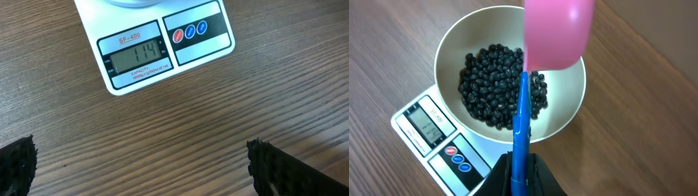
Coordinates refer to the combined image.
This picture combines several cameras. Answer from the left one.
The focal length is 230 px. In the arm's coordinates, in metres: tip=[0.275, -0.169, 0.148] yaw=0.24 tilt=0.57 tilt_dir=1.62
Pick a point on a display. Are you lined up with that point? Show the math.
Display: pixel (135, 58)
Going straight down, the gripper lands at: (129, 115)
Gap right in the picture: about 0.005 m
Gap up in the picture: about 0.059 m
Picture right, in the arm's axes = (cos(yaw), sin(yaw)) = (cos(0.24), sin(0.24)) = (0.971, 0.238)
Picture up, in the arm's axes = (-sin(yaw), cos(yaw)) = (-0.238, 0.971)
Move = gap right * picture right + gap up * picture up = 0.005 * (0.971, 0.238) + 0.059 * (-0.238, 0.971) = (-0.009, 0.058) m
Goal = tip + move = (0.275, -0.169) + (-0.009, 0.058) = (0.266, -0.111) m
Distance to move = sqrt((-0.009)^2 + 0.058^2) = 0.059 m
Lined up (within 0.02 m)? 0.059 >= 0.02, so no
